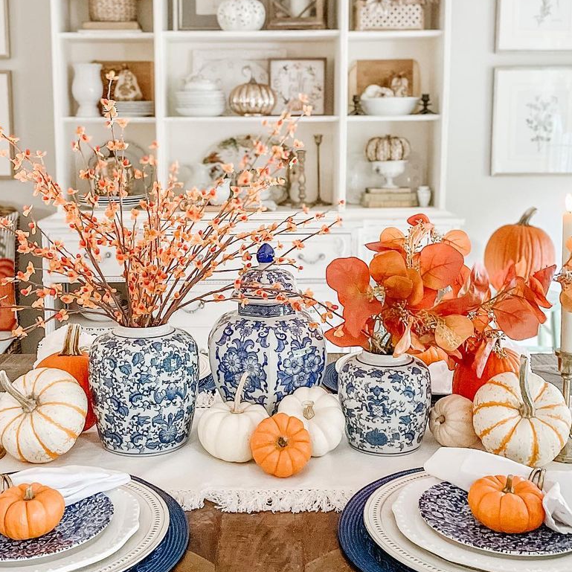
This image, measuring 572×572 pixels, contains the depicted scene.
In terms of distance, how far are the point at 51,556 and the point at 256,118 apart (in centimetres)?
250

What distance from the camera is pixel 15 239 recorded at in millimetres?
3391

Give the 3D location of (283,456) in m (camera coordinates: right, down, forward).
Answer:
(0.00, 0.24, 1.24)

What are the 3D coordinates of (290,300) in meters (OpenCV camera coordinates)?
(0.01, 0.02, 1.33)

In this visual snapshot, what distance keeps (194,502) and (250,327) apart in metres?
0.31

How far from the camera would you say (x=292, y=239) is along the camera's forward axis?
3.20 metres

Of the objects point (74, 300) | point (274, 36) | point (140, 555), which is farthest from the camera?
point (274, 36)

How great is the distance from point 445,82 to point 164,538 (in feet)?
8.54

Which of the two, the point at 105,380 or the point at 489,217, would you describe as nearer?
the point at 105,380

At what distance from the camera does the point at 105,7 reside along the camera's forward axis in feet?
10.9

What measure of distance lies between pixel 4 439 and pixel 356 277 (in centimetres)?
57

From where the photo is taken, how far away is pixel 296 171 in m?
3.50

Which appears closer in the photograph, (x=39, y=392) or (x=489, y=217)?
(x=39, y=392)

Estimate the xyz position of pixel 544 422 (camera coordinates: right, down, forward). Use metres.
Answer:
(0.37, 0.20, 1.27)

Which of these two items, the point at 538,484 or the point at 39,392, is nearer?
the point at 538,484

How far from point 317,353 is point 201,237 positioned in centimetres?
29

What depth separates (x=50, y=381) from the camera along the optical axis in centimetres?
130

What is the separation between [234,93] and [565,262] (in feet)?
7.34

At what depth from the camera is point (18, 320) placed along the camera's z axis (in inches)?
135

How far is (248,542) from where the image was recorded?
3.56ft

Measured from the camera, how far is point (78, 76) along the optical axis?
3.35 metres

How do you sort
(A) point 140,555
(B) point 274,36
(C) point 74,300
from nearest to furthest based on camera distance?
(A) point 140,555 → (C) point 74,300 → (B) point 274,36

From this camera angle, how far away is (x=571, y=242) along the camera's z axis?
4.36 feet
